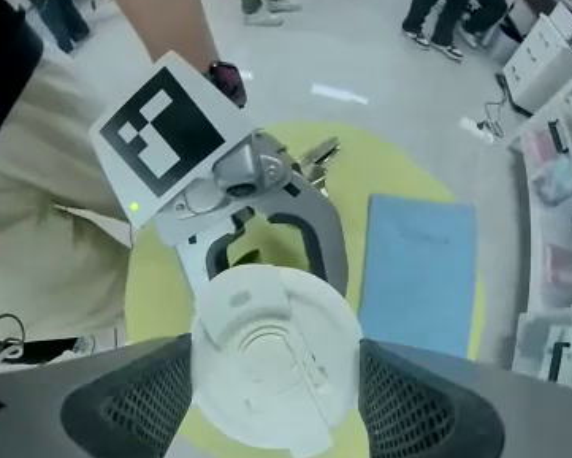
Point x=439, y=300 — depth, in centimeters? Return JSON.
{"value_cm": 26.8}

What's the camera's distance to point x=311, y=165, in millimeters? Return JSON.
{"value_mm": 310}

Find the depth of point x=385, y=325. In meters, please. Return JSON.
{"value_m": 0.273}

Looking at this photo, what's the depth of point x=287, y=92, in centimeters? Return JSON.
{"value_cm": 122.6}

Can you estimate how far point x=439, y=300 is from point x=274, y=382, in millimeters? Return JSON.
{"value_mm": 267}

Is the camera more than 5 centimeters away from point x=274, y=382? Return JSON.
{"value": true}

